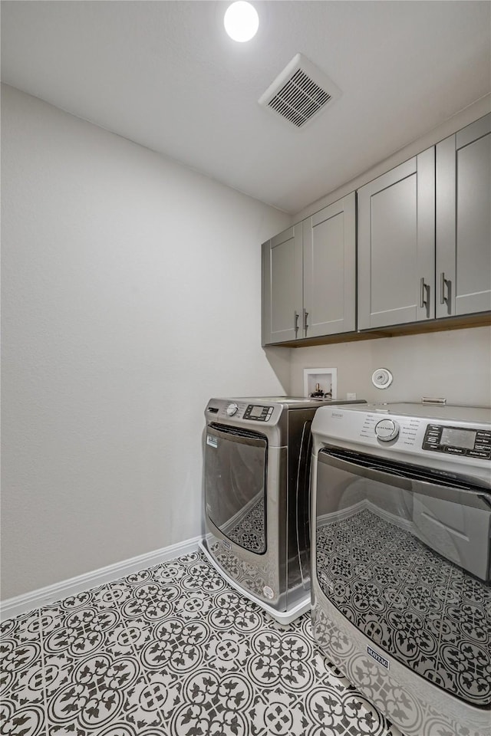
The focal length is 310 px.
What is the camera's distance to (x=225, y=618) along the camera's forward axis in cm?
145

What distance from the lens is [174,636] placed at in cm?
135

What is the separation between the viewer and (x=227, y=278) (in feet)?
7.30

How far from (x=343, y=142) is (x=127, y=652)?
8.95 ft

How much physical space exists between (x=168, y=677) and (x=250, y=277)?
2.22 metres

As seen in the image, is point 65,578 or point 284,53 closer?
point 284,53

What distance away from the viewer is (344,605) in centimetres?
112

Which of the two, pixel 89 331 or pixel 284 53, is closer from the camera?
pixel 284 53

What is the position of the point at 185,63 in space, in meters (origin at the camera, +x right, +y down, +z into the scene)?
(-0.27, -1.35, 1.38)

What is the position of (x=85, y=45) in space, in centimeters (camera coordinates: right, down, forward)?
(-68, -137, 132)

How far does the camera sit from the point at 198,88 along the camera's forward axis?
1.50 metres

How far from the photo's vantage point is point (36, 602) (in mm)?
1513

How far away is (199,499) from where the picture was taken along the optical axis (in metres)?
2.09

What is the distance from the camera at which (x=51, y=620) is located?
1.44 meters

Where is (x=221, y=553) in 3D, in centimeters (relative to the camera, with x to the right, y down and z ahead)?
(-14, 106, 178)

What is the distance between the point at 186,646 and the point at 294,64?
2529 mm

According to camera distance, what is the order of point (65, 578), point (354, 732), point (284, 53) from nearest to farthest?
point (354, 732), point (284, 53), point (65, 578)

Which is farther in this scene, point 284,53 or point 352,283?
point 352,283

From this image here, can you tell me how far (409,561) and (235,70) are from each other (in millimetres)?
2053

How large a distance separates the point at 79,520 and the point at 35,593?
0.35 meters

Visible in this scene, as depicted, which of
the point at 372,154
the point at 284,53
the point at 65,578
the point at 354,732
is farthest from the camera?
the point at 372,154

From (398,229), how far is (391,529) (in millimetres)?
1338

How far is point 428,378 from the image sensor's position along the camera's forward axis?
1697mm
